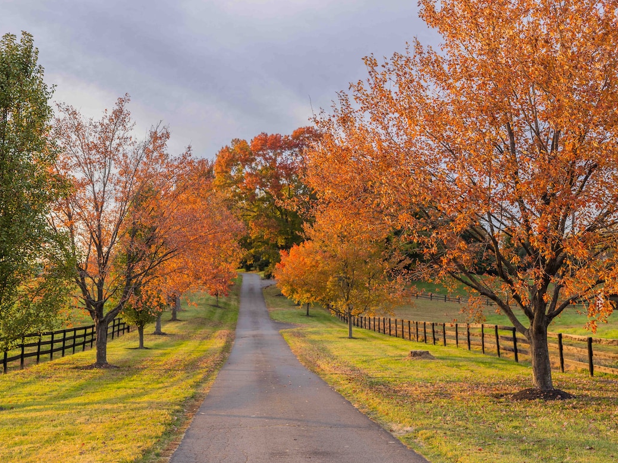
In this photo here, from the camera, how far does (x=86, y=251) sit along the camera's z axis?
67.7ft

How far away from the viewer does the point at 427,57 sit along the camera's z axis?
12376mm

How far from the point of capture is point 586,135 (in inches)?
391

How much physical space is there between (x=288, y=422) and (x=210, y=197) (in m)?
27.4

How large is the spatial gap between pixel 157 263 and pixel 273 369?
7.06 meters

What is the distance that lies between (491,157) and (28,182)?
37.9 feet

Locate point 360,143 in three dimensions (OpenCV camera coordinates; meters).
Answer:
(1.29, -2.20, 12.35)

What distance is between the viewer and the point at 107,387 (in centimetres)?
1517

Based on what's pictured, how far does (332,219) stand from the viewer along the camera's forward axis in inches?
508

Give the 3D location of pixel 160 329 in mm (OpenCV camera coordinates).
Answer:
(-11372, 7530, 37299)

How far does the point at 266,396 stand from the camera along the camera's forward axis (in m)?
12.9

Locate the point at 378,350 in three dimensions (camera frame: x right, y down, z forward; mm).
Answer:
(3350, 5777, 23855)

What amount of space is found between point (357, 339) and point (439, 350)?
8190 millimetres

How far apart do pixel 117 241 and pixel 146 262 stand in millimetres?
1492

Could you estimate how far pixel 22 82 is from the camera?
526 inches

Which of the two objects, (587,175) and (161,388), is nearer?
(587,175)

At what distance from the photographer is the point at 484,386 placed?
1382 cm

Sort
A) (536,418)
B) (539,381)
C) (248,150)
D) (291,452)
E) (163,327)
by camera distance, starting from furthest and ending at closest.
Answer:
(248,150), (163,327), (539,381), (536,418), (291,452)

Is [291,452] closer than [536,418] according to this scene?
Yes

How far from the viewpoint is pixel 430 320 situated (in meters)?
49.7

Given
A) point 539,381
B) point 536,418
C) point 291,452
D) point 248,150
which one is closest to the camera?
point 291,452

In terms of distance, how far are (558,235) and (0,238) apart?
12.9m

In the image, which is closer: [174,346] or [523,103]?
[523,103]
